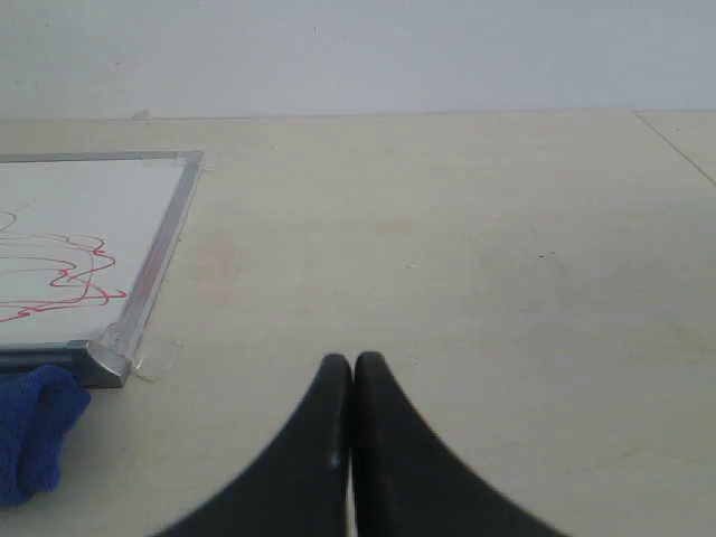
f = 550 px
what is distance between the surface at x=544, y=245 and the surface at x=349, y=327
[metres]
0.186 metres
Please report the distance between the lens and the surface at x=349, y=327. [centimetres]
38.3 centimetres
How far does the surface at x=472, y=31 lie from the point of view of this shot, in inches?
24.4 inches
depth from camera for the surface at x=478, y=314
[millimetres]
392 millimetres
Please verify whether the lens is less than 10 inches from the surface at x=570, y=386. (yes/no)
No
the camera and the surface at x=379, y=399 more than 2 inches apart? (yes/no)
Yes
